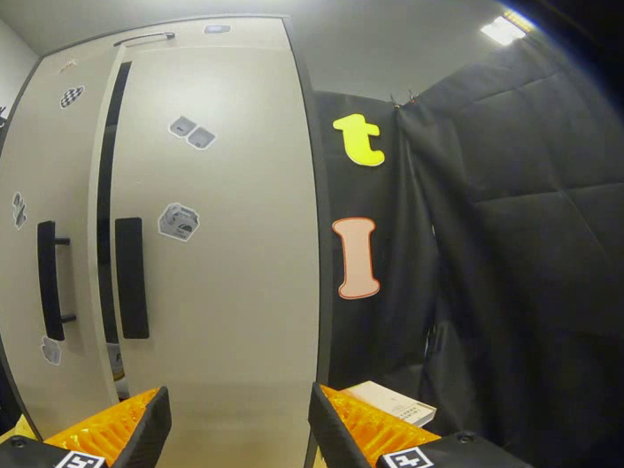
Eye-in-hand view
Operator: How far does the camera sit from the flat white box at column 392, row 402 (centimeters)?
Robot: About 57 cm from the camera.
Operator: Can you tell how far the surface at column 437, row 210 is from the camera (centimeters)?
Robot: The camera is 101 cm from the surface at column 437, row 210.
Operator: Determine the distance from the flat white box at column 392, row 402 to the surface at column 437, row 210. (in centimeters)
Robot: Best guess: 76 cm.
Operator: Give me the range from the camera to the surface at column 408, row 170. (in centimeters)
Robot: It's about 116 cm away.
Operator: How far apart are the surface at column 347, row 272 and the surface at column 378, row 210 in real space, point to point (centimeters)?
Robot: 31 cm
Operator: Which is the closer of the two, the surface at column 142, row 387 or the surface at column 347, row 272?
Robot: The surface at column 142, row 387, by the look of it.
Operator: distance camera the surface at column 378, row 210
(in centimeters)
Robot: It's about 106 cm away.
